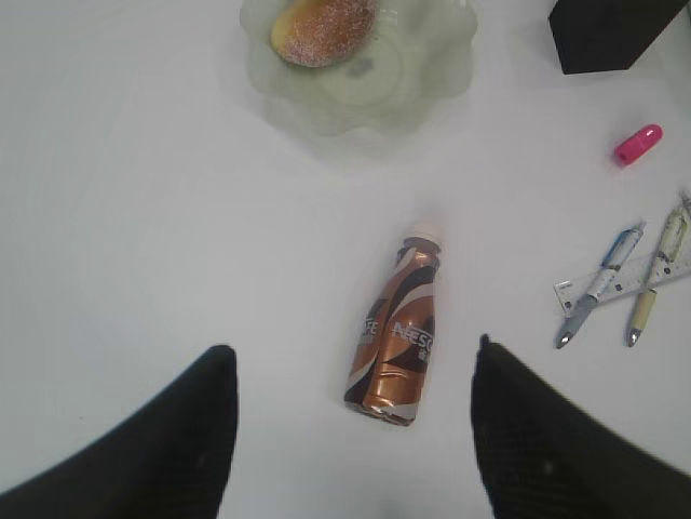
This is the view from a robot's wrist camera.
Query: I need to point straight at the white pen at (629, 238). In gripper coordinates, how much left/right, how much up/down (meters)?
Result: 0.254 meters to the right, then 0.099 meters down.
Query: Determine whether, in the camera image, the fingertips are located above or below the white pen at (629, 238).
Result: Below.
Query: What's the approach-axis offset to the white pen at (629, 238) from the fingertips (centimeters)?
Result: 35.8 centimeters.
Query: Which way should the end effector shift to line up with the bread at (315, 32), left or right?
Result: Left.
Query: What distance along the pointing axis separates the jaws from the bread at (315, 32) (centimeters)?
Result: 41.9 centimeters.
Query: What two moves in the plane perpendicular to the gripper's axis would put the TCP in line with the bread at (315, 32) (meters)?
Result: 0.033 meters to the left, then 0.076 meters up.
